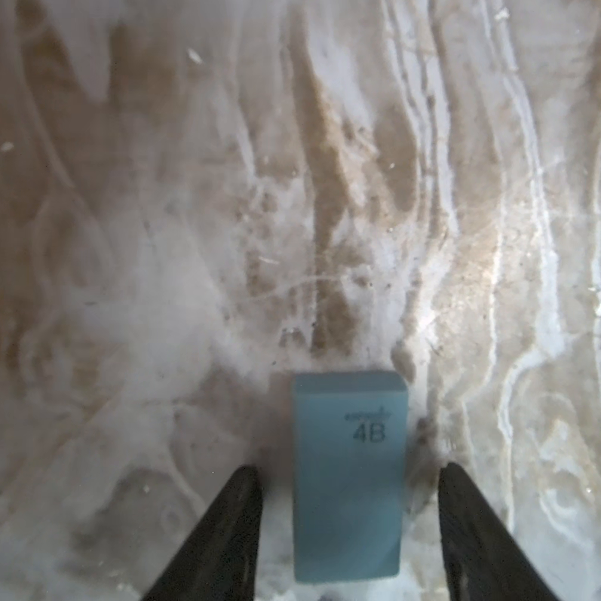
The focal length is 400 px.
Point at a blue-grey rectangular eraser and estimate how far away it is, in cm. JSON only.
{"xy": [352, 408], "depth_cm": 8.5}
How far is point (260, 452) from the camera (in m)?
0.095
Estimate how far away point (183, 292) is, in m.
0.087
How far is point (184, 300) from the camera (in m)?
0.087
